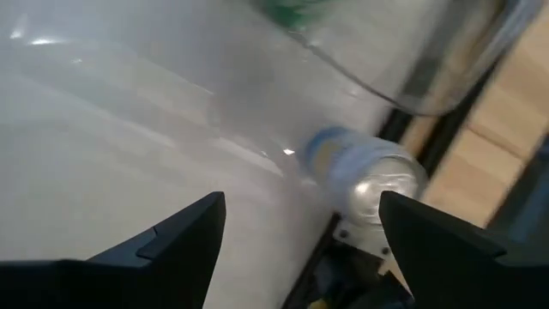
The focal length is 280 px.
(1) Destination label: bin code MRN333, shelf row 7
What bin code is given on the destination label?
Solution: MRN333
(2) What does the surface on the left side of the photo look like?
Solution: It is a pale grey, shiny surface with some bright reflections.
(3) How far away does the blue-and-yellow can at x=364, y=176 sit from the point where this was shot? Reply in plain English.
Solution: The scene depth at the blue-and-yellow can at x=364, y=176 is 19 centimetres.
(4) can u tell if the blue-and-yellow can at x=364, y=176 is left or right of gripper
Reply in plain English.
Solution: Relative to the end effector, the blue-and-yellow can at x=364, y=176 falls on the right.
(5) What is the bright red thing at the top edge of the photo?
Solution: The thing at the top edge is green, not red.
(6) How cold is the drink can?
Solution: Can't tell from the photo.
